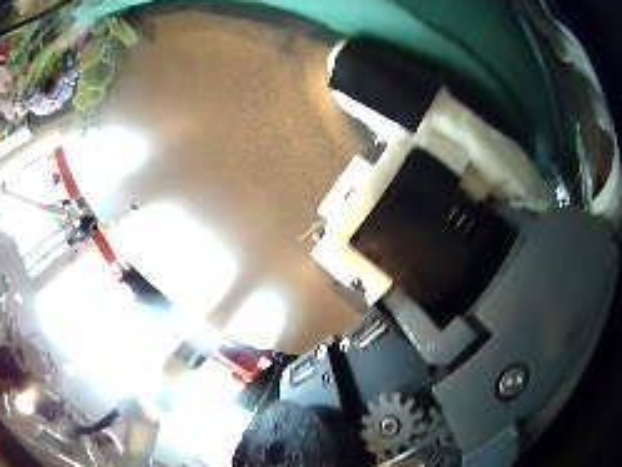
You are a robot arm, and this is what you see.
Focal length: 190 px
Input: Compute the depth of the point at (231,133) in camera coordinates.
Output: Maybe 7.5 centimeters.
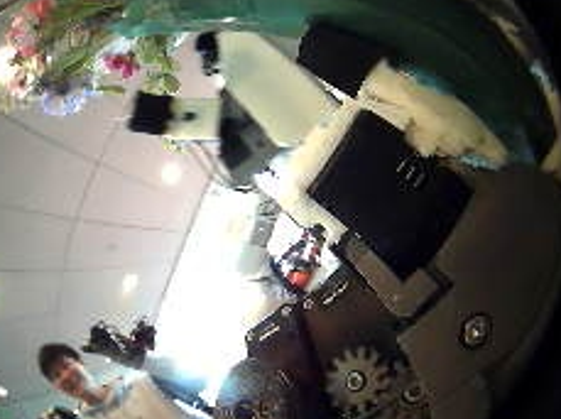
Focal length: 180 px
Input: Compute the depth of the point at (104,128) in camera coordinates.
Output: Maybe 98.8 centimeters.
